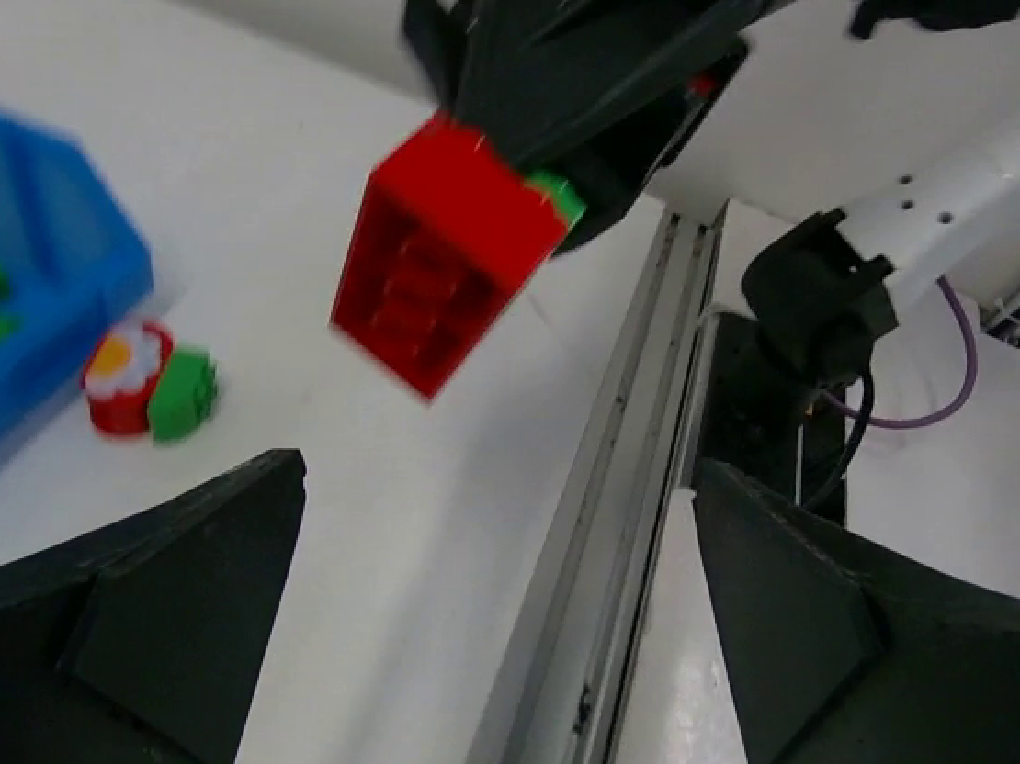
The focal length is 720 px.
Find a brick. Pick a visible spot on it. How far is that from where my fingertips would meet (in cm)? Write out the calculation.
Where the fingertips would meet: at (494, 476), depth ≈ 14.9 cm
Brick: at (453, 252), depth ≈ 12.9 cm
Ahead = object depth - fingertip depth = 12.9 - 14.9 = -2.0 cm
Right of the fingertips ≈ -0.7 cm
Down from the fingertips ≈ -4.2 cm
Distance = sqrt(ahead^2 + right^2 + down^2) = sqrt((-2.0)^2 + (-0.7)^2 + (-4.2)^2) = 4.7 cm
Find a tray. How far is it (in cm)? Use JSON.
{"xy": [28, 245], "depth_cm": 42.4}
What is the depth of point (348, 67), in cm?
78.0
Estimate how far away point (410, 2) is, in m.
0.233
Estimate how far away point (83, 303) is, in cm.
38.1
